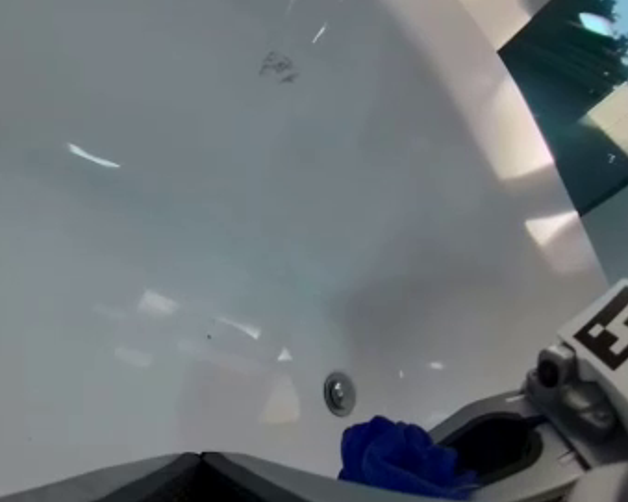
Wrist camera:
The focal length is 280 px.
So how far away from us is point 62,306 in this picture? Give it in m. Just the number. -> 0.203
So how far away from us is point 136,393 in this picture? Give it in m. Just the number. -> 0.215
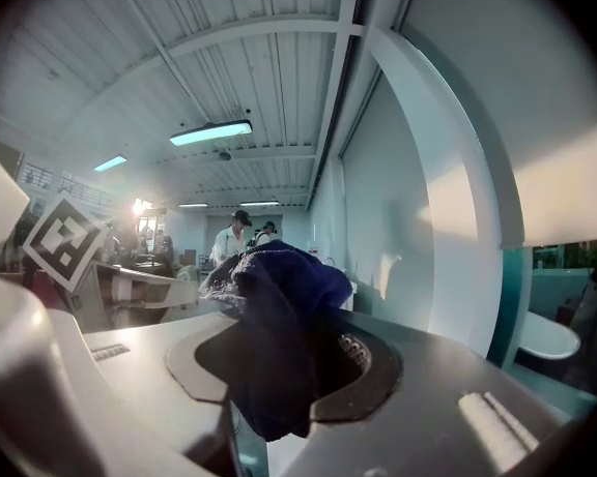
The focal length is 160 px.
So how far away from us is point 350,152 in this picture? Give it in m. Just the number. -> 1.794
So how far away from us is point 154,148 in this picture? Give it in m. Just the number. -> 1.823
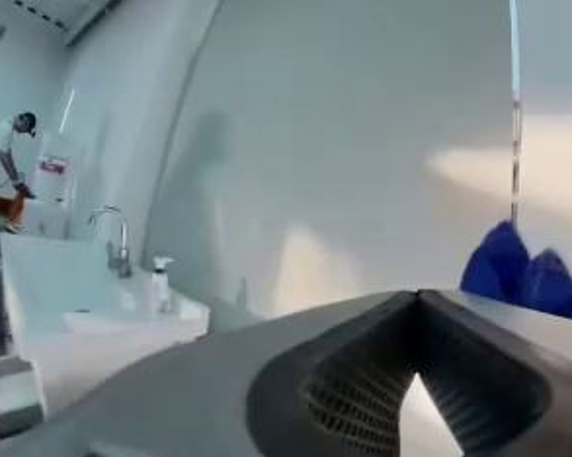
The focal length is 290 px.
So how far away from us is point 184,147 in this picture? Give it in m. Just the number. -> 1.415
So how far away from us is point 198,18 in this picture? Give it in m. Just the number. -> 1.447
